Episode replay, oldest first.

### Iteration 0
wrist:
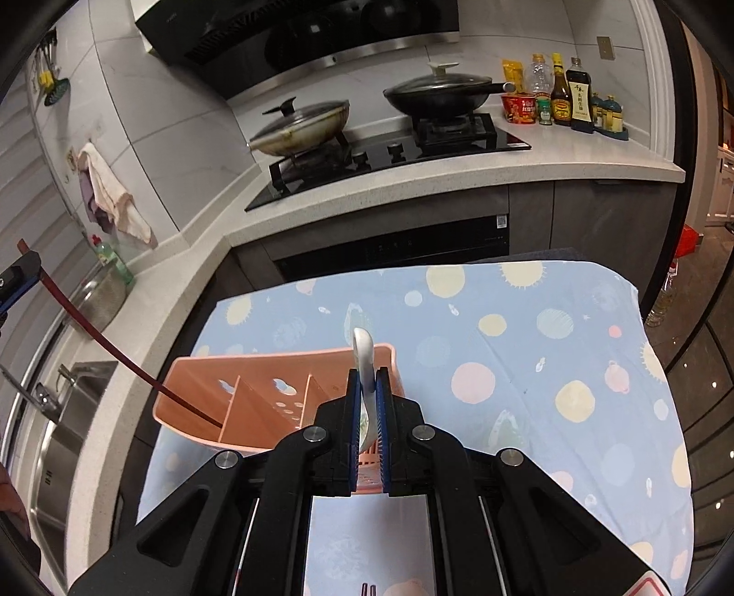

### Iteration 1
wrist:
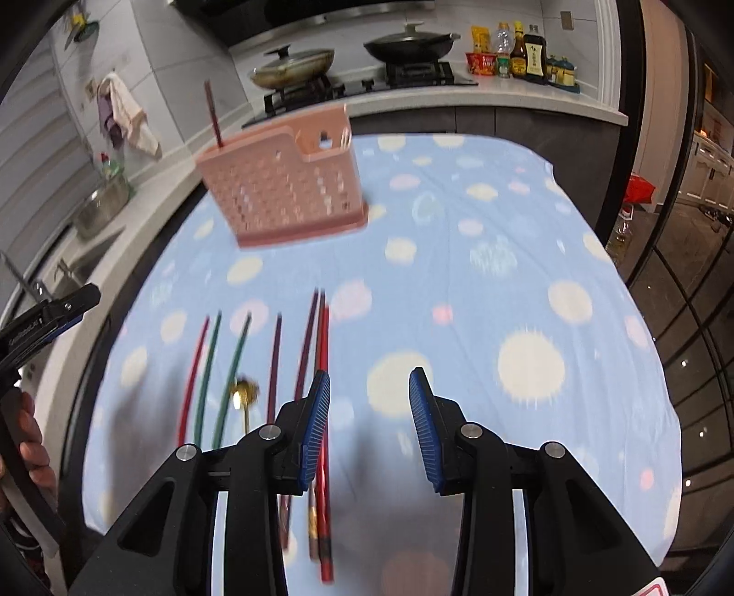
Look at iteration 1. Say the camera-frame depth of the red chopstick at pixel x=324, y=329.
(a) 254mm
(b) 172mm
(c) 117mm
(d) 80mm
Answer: a
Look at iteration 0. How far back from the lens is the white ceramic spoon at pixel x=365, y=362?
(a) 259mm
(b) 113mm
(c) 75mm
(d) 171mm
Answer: b
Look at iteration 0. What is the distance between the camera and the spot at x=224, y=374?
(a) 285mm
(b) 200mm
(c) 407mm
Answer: b
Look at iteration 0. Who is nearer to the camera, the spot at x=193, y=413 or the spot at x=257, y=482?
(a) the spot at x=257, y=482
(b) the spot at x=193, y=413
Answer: a
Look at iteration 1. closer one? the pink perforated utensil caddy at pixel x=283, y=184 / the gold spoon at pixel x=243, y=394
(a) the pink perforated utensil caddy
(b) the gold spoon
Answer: b
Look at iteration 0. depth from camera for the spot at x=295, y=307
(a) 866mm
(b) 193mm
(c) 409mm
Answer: c
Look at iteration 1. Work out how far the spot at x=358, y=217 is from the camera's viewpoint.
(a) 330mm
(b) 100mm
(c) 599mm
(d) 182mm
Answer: a
